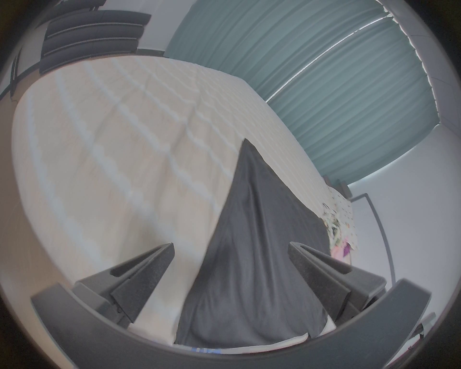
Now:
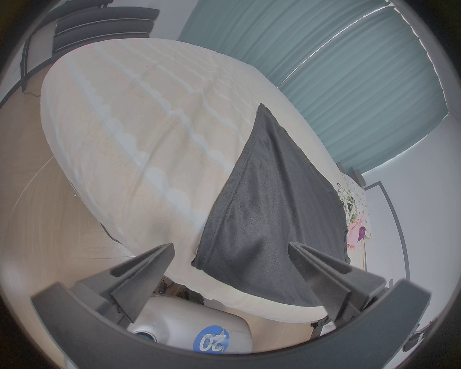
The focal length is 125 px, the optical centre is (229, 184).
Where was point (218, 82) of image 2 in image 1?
[196, 118]
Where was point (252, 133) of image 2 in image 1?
[230, 192]
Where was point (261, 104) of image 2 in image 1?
[245, 140]
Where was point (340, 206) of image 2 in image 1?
[324, 232]
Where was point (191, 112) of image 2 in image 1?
[156, 186]
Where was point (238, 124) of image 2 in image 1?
[214, 184]
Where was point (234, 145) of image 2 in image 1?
[207, 219]
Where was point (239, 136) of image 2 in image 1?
[214, 203]
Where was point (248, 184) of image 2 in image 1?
[219, 269]
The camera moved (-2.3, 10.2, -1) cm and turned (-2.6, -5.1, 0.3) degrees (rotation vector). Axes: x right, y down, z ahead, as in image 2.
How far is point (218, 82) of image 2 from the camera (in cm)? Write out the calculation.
In image 1: (196, 118)
Lens distortion: too large to triangulate
Depth by eye ≈ 26.5 cm
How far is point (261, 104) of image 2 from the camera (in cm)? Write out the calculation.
In image 1: (245, 140)
Lens distortion: too large to triangulate
Depth by eye ≈ 32.7 cm
